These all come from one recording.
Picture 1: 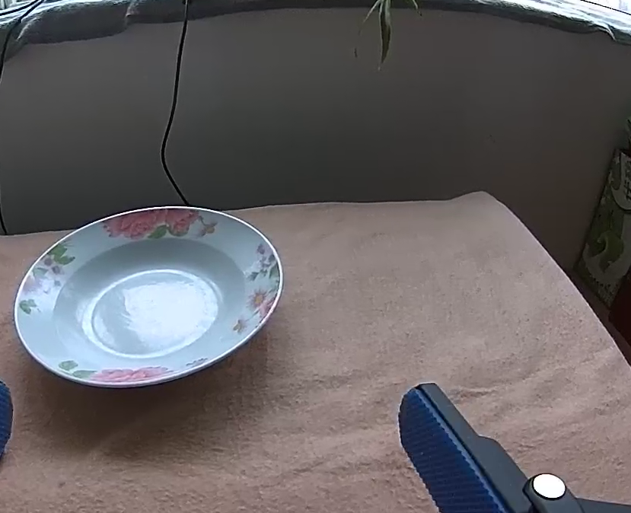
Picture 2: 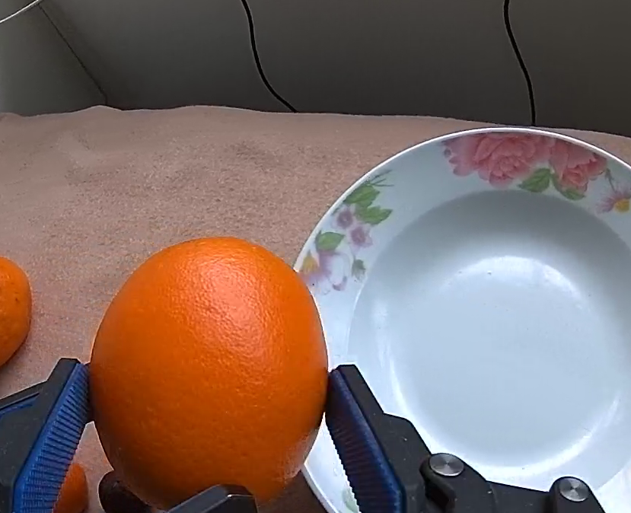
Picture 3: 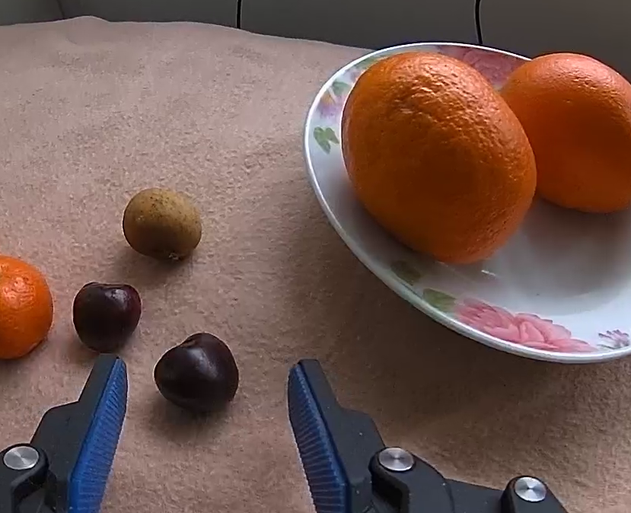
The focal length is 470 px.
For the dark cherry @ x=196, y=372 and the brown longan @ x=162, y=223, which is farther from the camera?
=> brown longan
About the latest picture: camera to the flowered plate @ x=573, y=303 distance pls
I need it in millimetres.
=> 154
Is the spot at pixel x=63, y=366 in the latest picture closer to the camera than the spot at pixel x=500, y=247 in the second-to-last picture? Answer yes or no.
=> yes
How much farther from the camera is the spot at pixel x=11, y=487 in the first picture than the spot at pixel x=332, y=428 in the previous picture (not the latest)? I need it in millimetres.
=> 70
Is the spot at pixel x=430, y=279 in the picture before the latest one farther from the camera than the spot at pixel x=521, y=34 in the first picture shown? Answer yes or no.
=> no
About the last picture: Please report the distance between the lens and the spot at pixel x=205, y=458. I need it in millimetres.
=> 126
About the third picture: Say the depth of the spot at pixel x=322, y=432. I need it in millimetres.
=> 89
